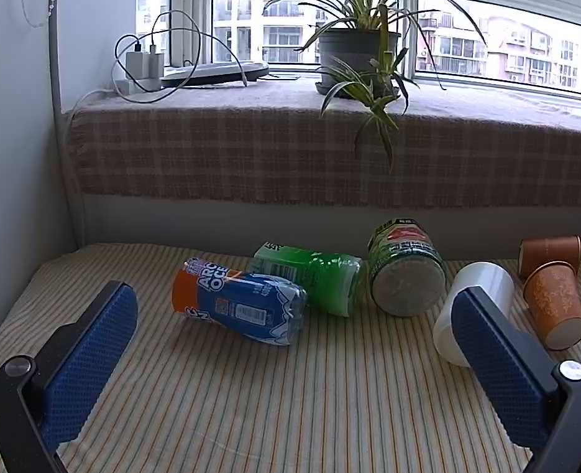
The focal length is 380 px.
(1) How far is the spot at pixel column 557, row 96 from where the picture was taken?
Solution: About 1150 mm.
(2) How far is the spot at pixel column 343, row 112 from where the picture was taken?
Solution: About 479 mm.
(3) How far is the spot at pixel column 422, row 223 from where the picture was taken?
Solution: About 543 mm.
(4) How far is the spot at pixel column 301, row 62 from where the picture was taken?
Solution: About 1197 mm.
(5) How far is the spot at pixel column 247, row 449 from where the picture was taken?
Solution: About 265 mm.
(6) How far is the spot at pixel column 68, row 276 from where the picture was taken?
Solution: About 446 mm.
